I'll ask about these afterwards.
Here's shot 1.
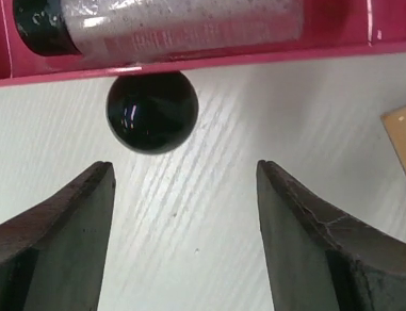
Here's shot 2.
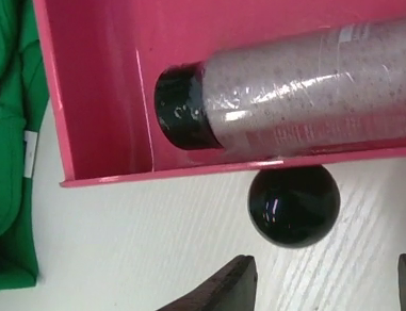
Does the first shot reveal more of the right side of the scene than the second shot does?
yes
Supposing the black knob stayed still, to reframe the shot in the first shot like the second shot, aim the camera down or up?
up
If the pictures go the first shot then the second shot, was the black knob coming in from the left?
yes
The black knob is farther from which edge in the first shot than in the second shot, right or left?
right
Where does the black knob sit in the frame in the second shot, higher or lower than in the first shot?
lower
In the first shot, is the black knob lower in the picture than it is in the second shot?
no
